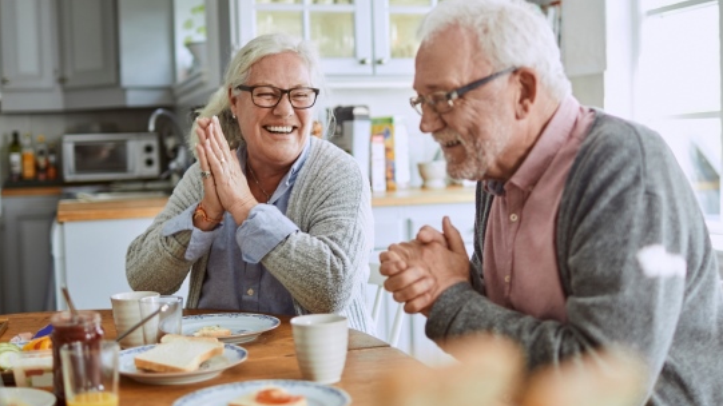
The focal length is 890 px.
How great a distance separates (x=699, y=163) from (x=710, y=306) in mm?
2220

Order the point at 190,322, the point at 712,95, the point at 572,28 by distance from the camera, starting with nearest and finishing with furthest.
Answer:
1. the point at 190,322
2. the point at 712,95
3. the point at 572,28

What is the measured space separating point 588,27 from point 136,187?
2.87 meters

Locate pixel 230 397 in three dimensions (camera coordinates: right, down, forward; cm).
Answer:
(-17, 25, 116)

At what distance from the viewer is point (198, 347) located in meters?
1.34

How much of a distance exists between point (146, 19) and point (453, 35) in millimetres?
4484

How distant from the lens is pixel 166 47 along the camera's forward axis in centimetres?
554

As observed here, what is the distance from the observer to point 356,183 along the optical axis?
2007 mm

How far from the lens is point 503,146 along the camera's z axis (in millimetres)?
1376

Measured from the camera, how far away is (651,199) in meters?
1.19

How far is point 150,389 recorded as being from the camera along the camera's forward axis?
1289 mm

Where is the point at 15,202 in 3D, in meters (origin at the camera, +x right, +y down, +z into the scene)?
(-2.09, 0.00, 5.37)

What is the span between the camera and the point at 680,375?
126 cm

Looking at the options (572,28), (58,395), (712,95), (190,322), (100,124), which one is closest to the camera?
(58,395)

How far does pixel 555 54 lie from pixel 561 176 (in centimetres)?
20

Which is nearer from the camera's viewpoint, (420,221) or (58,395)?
(58,395)

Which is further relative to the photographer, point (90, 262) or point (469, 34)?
point (90, 262)

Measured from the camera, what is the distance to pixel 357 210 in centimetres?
197

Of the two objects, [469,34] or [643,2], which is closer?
[469,34]

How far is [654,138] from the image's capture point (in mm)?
1249

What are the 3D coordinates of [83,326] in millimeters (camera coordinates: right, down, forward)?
(-355, 158, 1143)

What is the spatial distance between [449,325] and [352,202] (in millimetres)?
698

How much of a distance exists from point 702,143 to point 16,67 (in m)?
4.17
